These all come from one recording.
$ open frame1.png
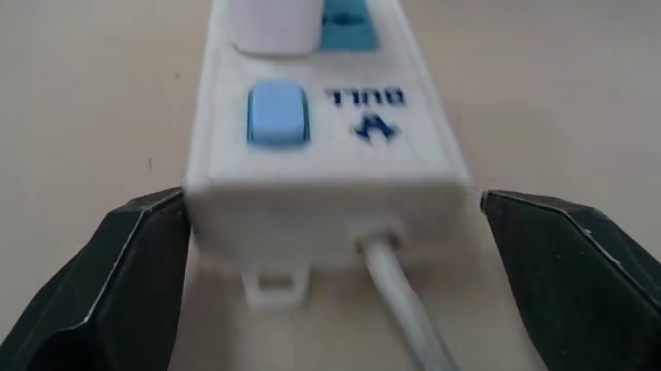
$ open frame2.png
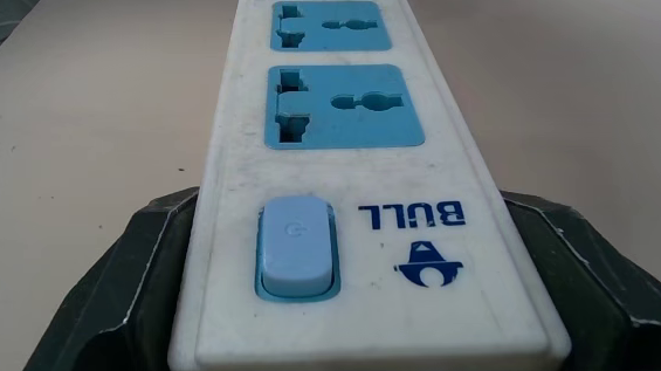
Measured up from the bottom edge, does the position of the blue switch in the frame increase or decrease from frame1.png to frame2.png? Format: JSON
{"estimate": "decrease"}
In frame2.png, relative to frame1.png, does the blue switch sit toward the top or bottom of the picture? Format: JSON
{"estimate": "bottom"}
